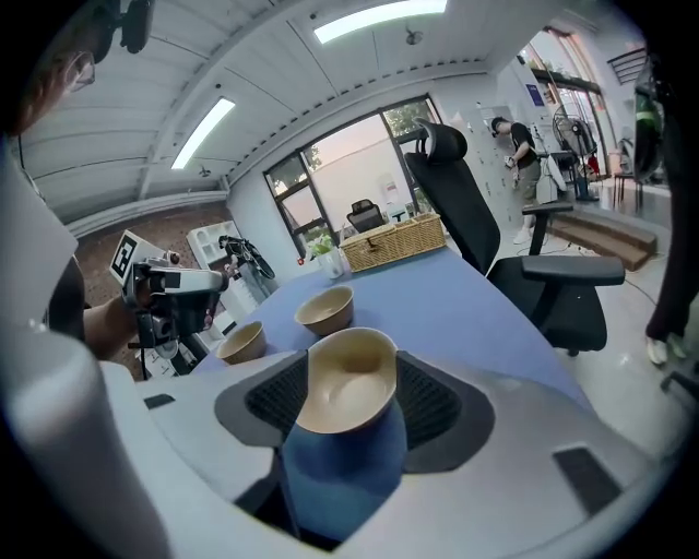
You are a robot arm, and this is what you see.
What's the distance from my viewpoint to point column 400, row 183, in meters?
Approximately 2.721 meters.
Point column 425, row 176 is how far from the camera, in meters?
About 0.405 meters from the camera.
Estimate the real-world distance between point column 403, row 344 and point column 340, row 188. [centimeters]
roughly 330.3 centimeters
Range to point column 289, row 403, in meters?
Estimated at 0.071 meters.
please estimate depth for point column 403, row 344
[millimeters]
205 millimeters, roughly.
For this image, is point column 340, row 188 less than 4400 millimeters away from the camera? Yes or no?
Yes
